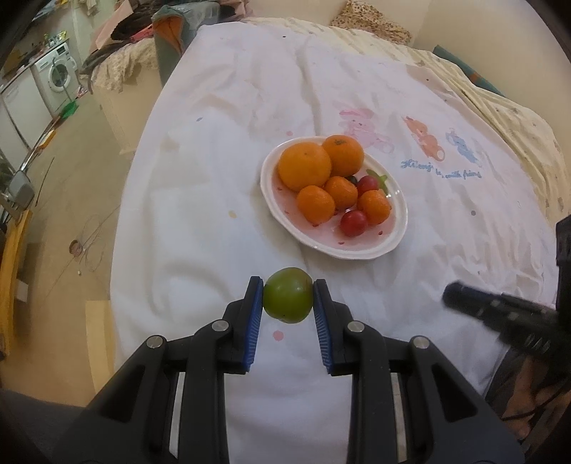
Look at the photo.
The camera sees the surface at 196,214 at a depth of 21.2 cm.
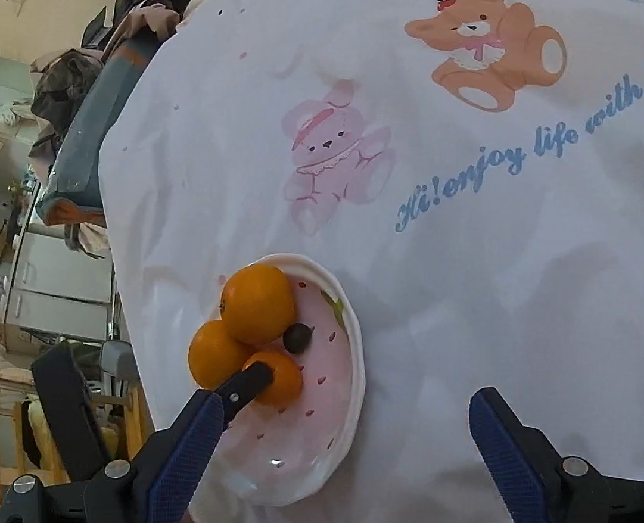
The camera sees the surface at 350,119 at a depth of 29.4 cm.
